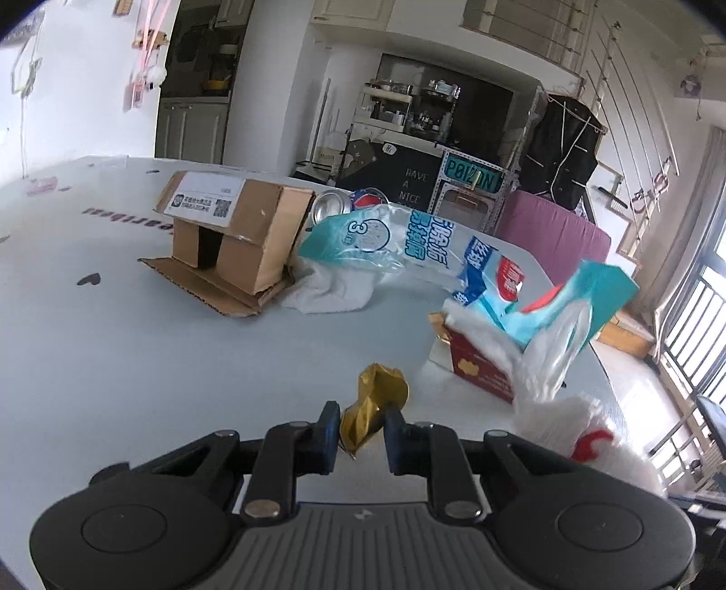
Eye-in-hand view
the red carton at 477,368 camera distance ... 0.24 m
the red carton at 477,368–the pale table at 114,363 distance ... 0.26 m
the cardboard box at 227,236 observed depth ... 0.24 m
